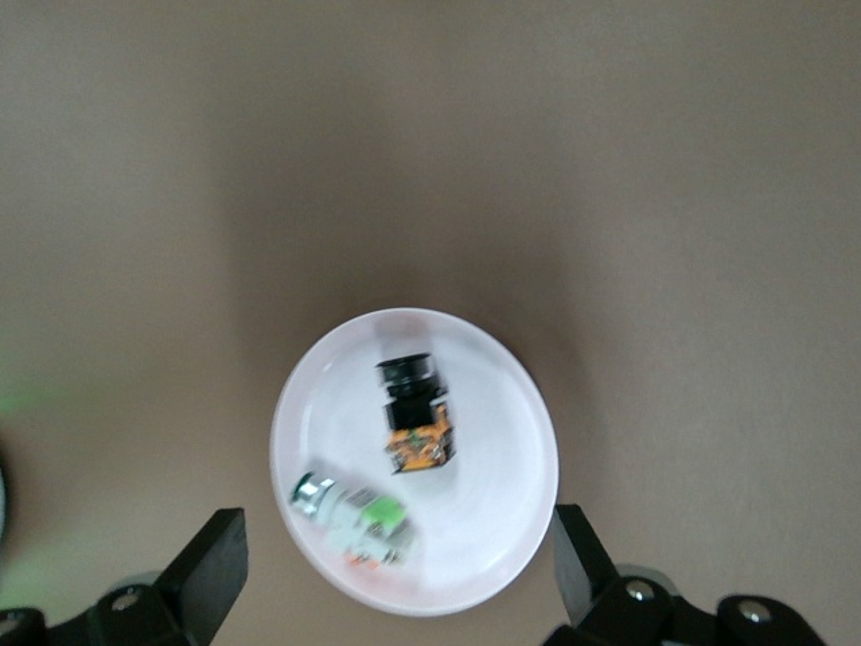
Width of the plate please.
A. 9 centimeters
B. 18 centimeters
B
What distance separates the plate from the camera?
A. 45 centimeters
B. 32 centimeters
B
